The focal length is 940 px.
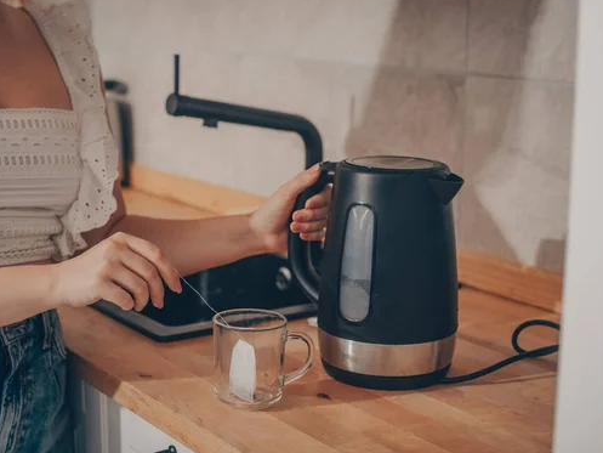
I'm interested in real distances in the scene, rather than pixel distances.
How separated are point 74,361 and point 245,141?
2.74ft

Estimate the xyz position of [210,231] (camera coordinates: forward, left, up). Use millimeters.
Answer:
(1385, 134, -7)

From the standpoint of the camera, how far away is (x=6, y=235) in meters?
1.20

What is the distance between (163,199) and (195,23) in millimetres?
418

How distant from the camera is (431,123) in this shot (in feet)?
5.10

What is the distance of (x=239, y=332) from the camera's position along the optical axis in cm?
106

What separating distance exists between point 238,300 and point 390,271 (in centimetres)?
67

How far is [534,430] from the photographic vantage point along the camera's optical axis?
3.34 ft

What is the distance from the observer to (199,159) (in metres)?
2.13

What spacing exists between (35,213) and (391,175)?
1.60 feet

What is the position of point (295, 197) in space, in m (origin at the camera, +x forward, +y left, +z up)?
(1.30, 0.01, 0.04)

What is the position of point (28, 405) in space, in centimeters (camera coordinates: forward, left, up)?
(119, 35, -23)

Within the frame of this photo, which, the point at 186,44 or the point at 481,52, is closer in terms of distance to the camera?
the point at 481,52

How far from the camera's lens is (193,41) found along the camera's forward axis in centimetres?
210

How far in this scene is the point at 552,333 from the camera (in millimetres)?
1347

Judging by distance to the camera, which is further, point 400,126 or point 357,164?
point 400,126

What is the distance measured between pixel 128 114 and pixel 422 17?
1043 mm

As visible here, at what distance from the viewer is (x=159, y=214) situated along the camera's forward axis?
6.65 feet

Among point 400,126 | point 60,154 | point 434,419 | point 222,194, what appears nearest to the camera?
point 434,419

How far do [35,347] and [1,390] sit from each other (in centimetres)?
7

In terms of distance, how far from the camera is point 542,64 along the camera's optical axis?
1383 mm

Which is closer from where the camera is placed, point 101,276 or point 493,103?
point 101,276

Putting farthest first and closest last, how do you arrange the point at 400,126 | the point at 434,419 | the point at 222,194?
the point at 222,194, the point at 400,126, the point at 434,419
